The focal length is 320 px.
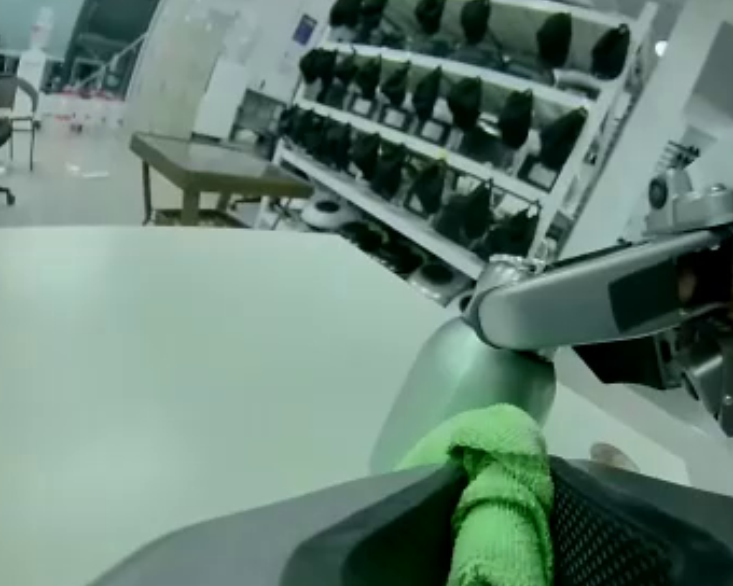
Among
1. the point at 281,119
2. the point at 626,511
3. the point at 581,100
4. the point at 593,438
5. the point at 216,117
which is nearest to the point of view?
the point at 626,511

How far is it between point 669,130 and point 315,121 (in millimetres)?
2108

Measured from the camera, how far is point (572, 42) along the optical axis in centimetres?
110.6

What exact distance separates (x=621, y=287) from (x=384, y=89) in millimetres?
1866

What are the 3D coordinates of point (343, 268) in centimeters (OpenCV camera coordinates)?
(-3.1, -3.3, 46.2)

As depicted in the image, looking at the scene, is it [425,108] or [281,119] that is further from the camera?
[281,119]

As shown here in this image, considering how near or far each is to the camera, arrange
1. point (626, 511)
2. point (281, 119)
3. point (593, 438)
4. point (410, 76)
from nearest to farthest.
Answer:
1. point (626, 511)
2. point (593, 438)
3. point (410, 76)
4. point (281, 119)

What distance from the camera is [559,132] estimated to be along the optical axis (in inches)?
39.87

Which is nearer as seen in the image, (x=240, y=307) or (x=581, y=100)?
(x=240, y=307)

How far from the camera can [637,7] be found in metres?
2.008

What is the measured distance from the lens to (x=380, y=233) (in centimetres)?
222.2

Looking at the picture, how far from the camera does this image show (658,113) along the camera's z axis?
43.45 inches

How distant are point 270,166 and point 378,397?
162.5 centimetres

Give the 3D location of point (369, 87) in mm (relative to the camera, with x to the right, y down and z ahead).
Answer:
(-51, -1158, 1748)

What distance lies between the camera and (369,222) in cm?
227.6

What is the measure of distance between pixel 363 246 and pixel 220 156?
0.962 metres

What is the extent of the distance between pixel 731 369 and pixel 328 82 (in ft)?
8.078

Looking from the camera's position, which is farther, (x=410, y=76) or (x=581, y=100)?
(x=410, y=76)

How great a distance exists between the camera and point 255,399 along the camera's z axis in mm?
223

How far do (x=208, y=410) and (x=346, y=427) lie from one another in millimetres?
87

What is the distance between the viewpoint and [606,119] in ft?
3.619

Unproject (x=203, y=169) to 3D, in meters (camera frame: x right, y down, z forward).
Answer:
(-0.600, -0.428, 1.183)

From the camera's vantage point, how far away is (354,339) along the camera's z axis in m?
0.320
